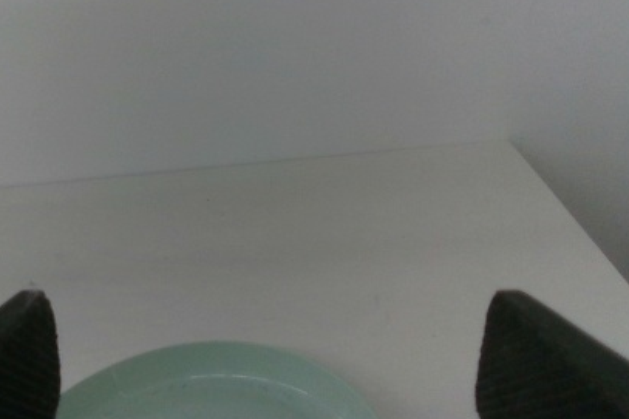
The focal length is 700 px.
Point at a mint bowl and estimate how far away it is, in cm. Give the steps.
Location: (218, 390)
Opposite edges: (71, 388), (354, 388)
Apparent size = 354 - 71 = 283 px
True size ≈ 15.0 cm
Distance = focal length * true size / apparent size = 700 * 15.0 / 283 = 37.1 cm
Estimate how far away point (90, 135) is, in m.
0.657
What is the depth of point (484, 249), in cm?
48.8
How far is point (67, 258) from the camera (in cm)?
54.1
